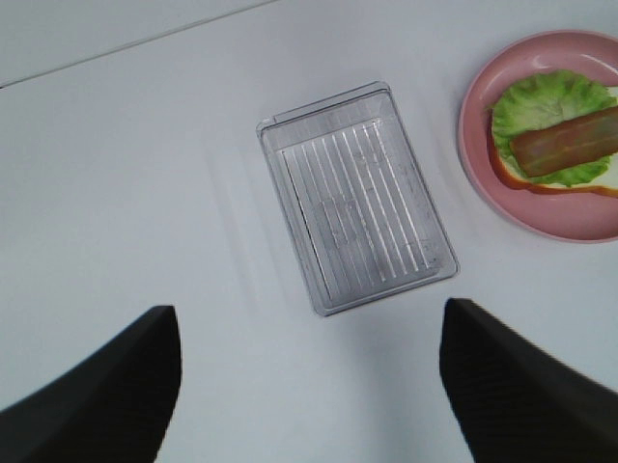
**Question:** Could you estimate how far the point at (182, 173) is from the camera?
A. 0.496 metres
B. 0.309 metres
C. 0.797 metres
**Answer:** A

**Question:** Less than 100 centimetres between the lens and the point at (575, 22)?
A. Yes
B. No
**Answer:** A

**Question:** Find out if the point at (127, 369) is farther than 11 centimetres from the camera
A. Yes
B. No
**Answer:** B

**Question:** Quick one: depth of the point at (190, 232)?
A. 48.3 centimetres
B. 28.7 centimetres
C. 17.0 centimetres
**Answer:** A

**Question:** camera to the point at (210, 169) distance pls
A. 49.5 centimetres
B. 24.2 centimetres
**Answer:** A

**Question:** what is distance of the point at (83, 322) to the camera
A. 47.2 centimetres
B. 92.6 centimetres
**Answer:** A

